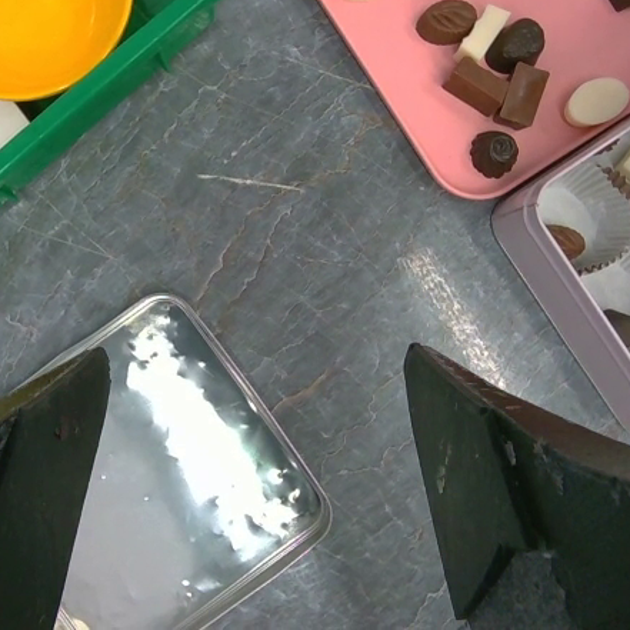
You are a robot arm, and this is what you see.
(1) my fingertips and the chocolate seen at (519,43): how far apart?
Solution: 30.0 cm.
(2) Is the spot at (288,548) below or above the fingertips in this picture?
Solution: Below.
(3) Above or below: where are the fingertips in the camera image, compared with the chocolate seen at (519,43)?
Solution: Below.
